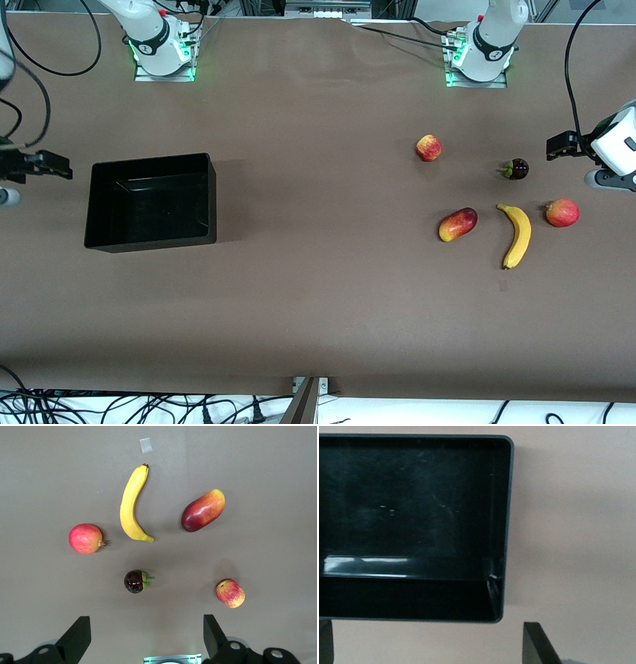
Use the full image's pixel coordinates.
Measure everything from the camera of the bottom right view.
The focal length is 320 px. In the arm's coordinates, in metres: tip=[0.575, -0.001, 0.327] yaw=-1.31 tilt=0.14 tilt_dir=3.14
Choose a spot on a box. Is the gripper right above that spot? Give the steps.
Box: pixel (376, 599)
Where the gripper would land: (450, 497)
Error right in the picture ≈ -0.106 m
Error up in the picture ≈ -0.135 m
Picture right, in the arm's axes = (cos(yaw), sin(yaw)) = (cos(-1.31), sin(-1.31)) = (0.258, -0.966)
Picture up, in the arm's axes = (-sin(yaw), cos(yaw)) = (0.966, 0.258)
Move = error right × picture right + error up × picture up = -0.106 × (0.258, -0.966) + (-0.135) × (0.966, 0.258) = (-0.158, 0.068) m
Target = tip + move = (0.575, -0.001) + (-0.158, 0.068) = (0.417, 0.067) m
Distance to move = √((-0.158)² + 0.068²) = 0.172 m
Lined up (within 0.02 m)? 0.172 ≥ 0.02, so no
